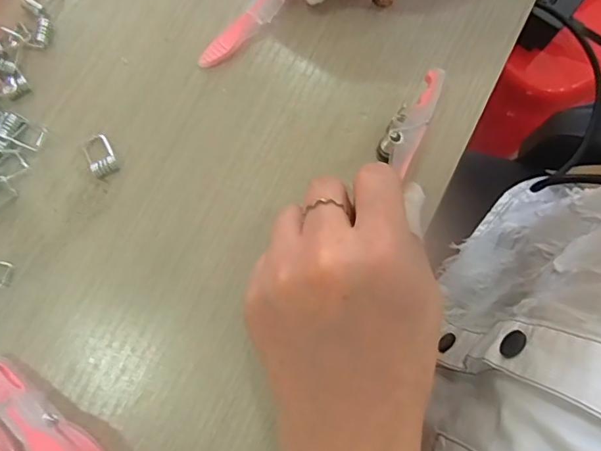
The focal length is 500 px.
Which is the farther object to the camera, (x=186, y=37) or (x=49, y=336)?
(x=186, y=37)

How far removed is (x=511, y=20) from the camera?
28.0 cm

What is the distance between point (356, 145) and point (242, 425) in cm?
14.8

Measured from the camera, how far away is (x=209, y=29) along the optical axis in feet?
0.90

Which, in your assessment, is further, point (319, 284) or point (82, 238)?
point (82, 238)

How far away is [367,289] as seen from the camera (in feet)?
0.60

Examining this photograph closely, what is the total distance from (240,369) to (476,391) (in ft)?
0.44

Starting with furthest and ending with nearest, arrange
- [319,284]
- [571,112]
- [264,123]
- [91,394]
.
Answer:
[571,112]
[264,123]
[91,394]
[319,284]

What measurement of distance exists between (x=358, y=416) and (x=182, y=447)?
0.09 metres

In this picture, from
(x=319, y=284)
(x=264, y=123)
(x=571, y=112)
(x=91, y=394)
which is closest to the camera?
(x=319, y=284)

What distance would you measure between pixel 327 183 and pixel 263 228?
0.168ft

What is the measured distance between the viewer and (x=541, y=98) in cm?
57.4

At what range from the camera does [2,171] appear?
256 mm

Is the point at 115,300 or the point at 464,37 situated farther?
the point at 464,37

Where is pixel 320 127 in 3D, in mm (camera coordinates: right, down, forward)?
(10, -52, 265)

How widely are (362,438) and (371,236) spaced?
0.07 meters

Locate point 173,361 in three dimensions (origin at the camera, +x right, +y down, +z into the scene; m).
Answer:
(-0.061, 0.065, 0.242)

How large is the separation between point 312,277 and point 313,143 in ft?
0.33

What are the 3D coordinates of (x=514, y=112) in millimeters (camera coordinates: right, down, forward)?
(253, -135, 609)

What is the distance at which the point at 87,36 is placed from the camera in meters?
0.27

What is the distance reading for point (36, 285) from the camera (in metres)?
0.25

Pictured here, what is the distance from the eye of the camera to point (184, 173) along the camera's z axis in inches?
10.08

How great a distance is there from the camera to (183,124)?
26.1 cm
